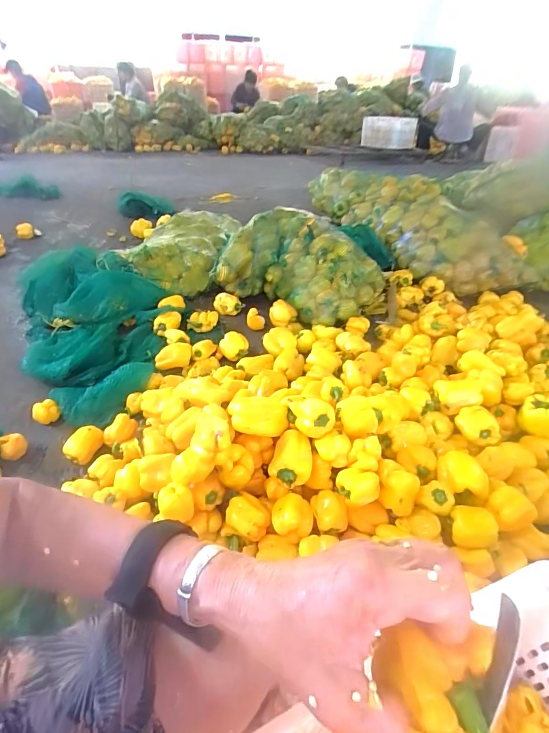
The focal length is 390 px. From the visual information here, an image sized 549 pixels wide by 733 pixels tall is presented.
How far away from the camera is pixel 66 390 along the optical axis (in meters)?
1.10

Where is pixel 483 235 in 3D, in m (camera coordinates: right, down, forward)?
(0.843, -0.526, 1.582)

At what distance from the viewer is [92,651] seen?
1.037 ft

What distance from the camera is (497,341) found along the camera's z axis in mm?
1304

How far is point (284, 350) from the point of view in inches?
49.93

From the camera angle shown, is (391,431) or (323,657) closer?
(323,657)

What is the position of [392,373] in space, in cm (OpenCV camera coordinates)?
(35.2, 2.0, 117.5)

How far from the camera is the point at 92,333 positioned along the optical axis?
1.28m

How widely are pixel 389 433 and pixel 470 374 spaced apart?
386 mm

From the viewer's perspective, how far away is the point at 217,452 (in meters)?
0.73

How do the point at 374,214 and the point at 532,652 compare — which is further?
the point at 374,214

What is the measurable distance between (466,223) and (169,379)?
4.869 feet

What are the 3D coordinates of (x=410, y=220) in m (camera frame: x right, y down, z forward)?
(0.638, -0.682, 1.841)

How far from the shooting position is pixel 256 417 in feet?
2.69

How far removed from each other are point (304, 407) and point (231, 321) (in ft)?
2.43

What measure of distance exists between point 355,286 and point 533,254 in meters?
0.97

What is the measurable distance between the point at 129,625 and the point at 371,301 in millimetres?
1385

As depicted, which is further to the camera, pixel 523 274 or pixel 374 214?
pixel 374 214

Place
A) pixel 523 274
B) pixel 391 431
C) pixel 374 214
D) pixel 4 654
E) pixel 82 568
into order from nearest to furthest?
pixel 82 568, pixel 4 654, pixel 391 431, pixel 523 274, pixel 374 214

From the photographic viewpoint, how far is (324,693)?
0.19 meters

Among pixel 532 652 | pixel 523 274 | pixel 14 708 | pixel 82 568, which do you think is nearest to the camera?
pixel 82 568

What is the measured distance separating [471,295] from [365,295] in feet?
1.77

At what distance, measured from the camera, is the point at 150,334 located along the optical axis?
1344 millimetres
